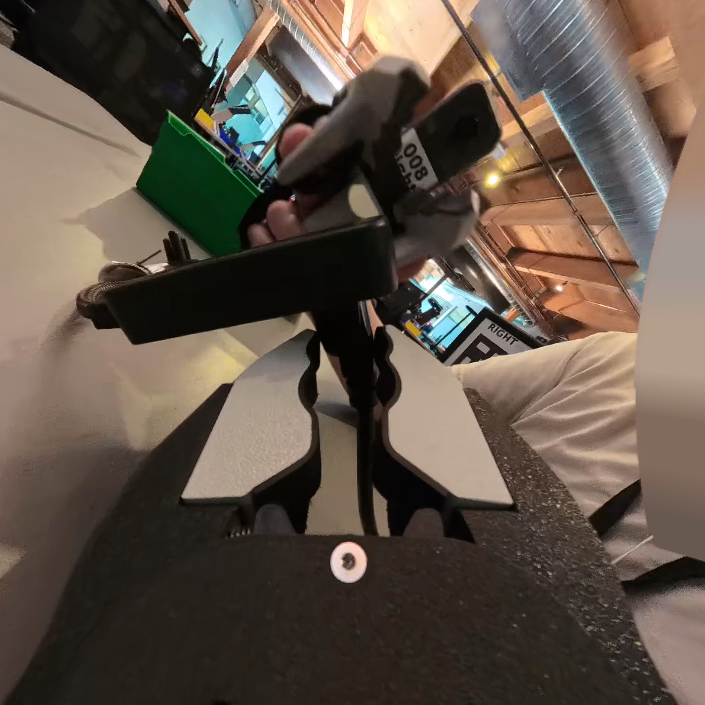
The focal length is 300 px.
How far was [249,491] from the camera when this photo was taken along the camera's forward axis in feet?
0.207

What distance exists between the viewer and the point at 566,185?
3.649 metres

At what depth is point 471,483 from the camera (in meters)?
0.066

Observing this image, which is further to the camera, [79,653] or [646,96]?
[646,96]

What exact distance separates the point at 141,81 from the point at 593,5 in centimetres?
242.6

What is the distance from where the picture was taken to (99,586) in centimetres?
4.9

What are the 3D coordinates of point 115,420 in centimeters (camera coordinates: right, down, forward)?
(-11.3, 3.2, 14.3)

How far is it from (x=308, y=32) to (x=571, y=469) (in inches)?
251.45

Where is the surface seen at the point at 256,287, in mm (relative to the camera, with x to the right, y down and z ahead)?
(-32, -22, 100)

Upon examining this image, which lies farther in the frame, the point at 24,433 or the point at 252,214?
the point at 252,214

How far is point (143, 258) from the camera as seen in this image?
0.901 ft

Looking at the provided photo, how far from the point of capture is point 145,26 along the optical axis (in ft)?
3.651

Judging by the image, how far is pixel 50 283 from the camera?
6.84 inches

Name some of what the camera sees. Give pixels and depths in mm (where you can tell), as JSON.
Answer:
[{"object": "grey table", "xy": [52, 188], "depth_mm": 249}, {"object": "black power strip", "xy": [245, 292], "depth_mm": 101}, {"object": "power cord", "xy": [366, 458]}]

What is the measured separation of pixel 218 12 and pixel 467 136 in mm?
6745

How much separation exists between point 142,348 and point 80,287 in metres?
0.055

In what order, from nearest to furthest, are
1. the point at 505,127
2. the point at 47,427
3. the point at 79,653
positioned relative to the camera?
the point at 79,653 < the point at 47,427 < the point at 505,127

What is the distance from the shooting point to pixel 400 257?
13.8 centimetres
